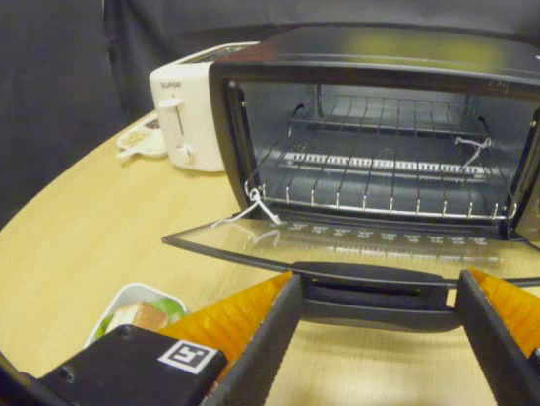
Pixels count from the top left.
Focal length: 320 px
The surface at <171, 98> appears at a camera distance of 36.8 cm.
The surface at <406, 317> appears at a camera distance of 13.2 cm.
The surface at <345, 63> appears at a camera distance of 18.5 cm.
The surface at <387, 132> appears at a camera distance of 40.5 cm.
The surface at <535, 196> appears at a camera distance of 19.1 cm.
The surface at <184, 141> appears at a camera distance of 41.3 cm.
